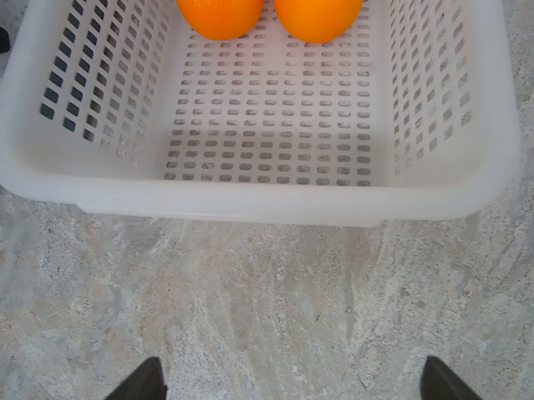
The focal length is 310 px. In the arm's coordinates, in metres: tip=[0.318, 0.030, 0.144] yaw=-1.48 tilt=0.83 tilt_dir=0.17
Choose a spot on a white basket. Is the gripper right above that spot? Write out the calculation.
White basket: at (150, 120)
Where the gripper would land: (305, 341)
Offset right in the picture ~ -0.128 m
Offset up in the picture ~ 0.159 m
Picture right, in the arm's axes = (cos(yaw), sin(yaw)) = (cos(-1.48), sin(-1.48)) = (0.091, -0.996)
Picture up, in the arm's axes = (-sin(yaw), cos(yaw)) = (0.996, 0.091)
Move = offset right * picture right + offset up * picture up = -0.128 * (0.091, -0.996) + 0.159 * (0.996, 0.091) = (0.147, 0.142) m
New position = tip + move = (0.318, 0.030) + (0.147, 0.142) = (0.465, 0.172) m
Length of the move = sqrt(0.147**2 + 0.142**2) = 0.204 m
Lined up (within 0.02 m)? 0.204 >= 0.02, so no
